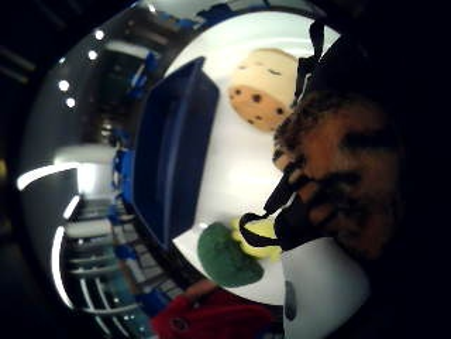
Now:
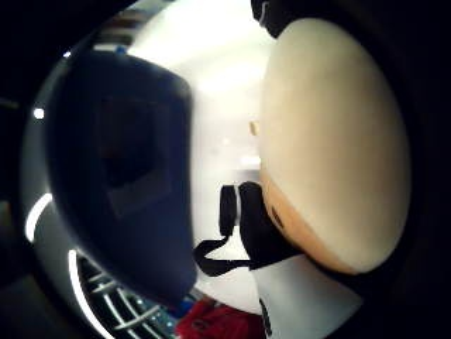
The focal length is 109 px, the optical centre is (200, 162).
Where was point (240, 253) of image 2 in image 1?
[234, 168]
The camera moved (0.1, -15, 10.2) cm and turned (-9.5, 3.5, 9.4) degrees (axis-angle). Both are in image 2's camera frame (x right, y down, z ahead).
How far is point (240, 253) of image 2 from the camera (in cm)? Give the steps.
Same point in image 1: (234, 168)
Lens distortion: too large to triangulate
Estimated depth ≈ 10.9 cm
